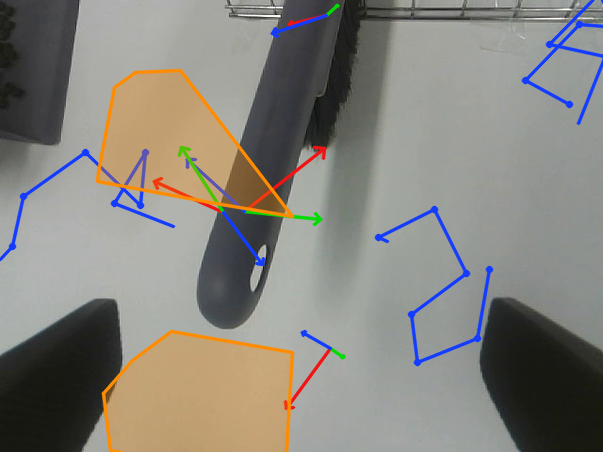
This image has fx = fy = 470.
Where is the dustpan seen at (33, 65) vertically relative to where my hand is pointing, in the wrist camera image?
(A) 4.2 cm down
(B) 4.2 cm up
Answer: B
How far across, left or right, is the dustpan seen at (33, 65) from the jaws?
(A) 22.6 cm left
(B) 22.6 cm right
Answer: A
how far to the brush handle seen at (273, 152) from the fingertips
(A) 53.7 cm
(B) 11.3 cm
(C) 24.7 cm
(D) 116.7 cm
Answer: B
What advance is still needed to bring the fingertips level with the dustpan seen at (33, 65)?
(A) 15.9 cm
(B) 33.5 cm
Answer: B
